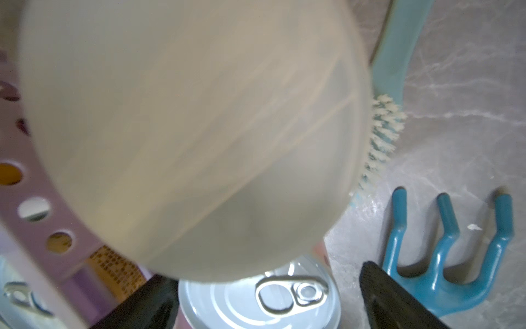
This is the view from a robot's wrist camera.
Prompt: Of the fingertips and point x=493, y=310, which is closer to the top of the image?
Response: The fingertips are closer to the top edge than point x=493, y=310.

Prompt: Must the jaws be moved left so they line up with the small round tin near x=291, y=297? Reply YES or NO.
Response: NO.

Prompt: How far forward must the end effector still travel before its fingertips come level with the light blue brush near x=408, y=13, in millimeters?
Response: Roughly 61 millimeters ahead of the tips.

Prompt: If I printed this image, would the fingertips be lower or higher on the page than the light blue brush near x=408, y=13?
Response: The fingertips are lower in the image.

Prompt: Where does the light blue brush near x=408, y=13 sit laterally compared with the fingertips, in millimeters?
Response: Close to 74 millimeters right.

